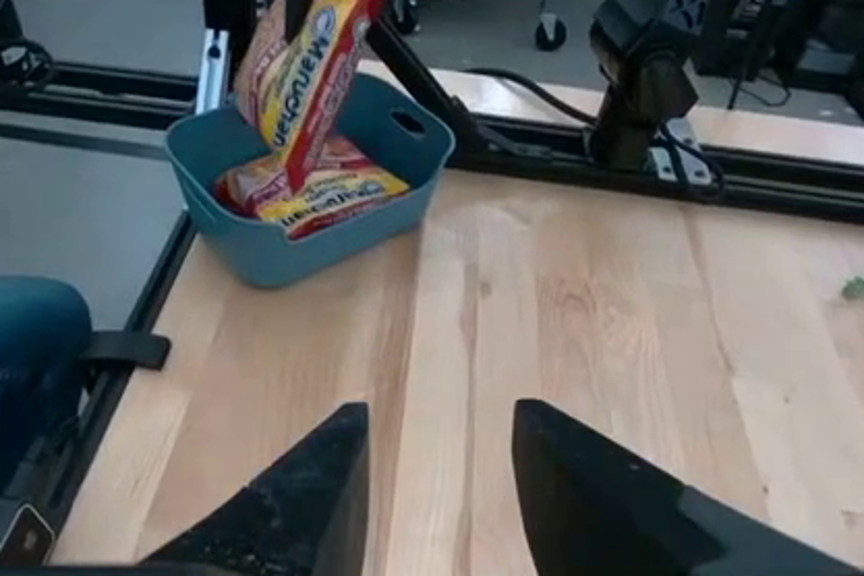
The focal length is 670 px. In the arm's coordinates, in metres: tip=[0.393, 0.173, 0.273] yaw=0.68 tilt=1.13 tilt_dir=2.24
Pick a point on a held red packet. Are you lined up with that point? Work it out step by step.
Held red packet: pixel (305, 65)
Going straight down, the gripper lands: below the image
Offset right in the image: about -0.054 m
Offset up in the image: about 0.370 m
Image right, in the arm's axes = (cos(yaw), sin(yaw)) = (cos(0.68), sin(0.68)) = (0.778, 0.629)
Image up, in the arm's axes = (-sin(yaw), cos(yaw)) = (-0.629, 0.778)
Move = offset right * image right + offset up * image up = -0.054 * (0.778, 0.629) + 0.370 * (-0.629, 0.778) = (-0.275, 0.254) m
New position = tip + move = (0.393, 0.173) + (-0.275, 0.254) = (0.118, 0.427) m
Distance to move = sqrt((-0.275)^2 + 0.254^2) = 0.374 m
Lined up (within 0.02 m)? 0.374 >= 0.02, so no
